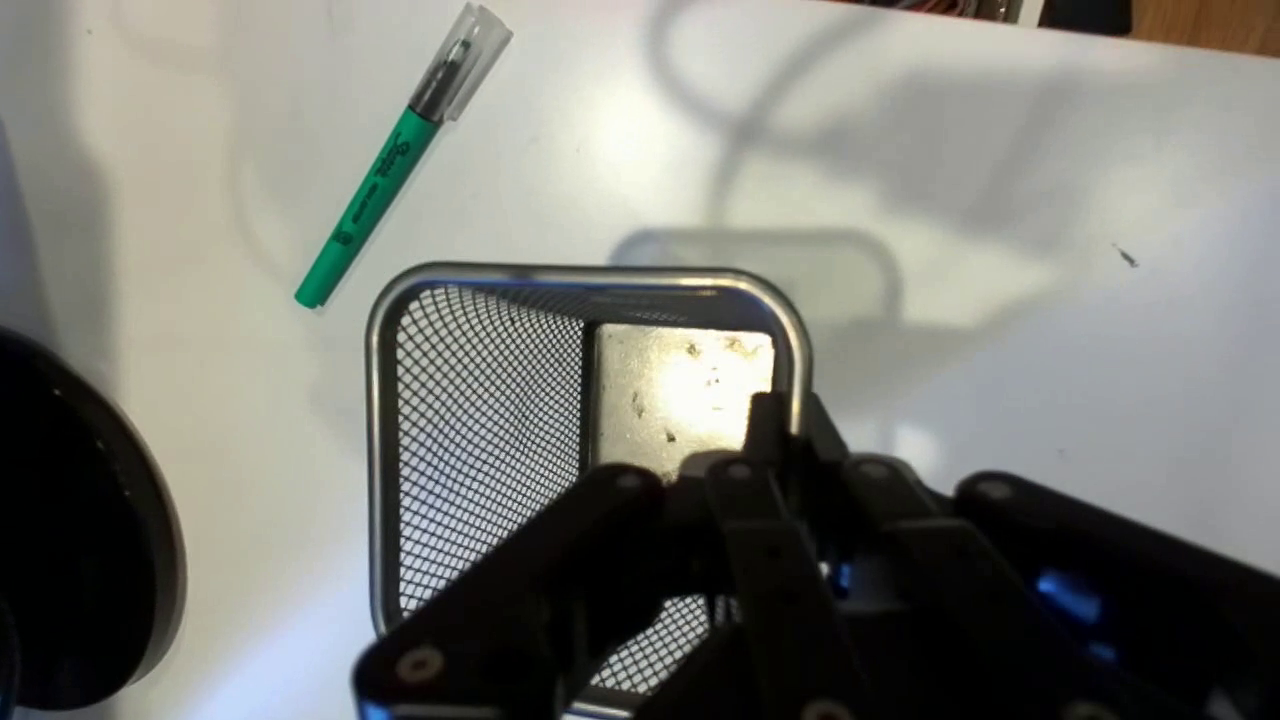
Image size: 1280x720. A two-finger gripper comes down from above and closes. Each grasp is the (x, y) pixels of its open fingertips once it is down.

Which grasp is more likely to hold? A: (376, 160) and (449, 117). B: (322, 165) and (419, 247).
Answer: B

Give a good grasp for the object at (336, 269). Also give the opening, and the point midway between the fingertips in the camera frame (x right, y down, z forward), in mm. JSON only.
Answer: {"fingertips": [[349, 161], [416, 214]], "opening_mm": 32, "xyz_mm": [-100, -67, 280]}

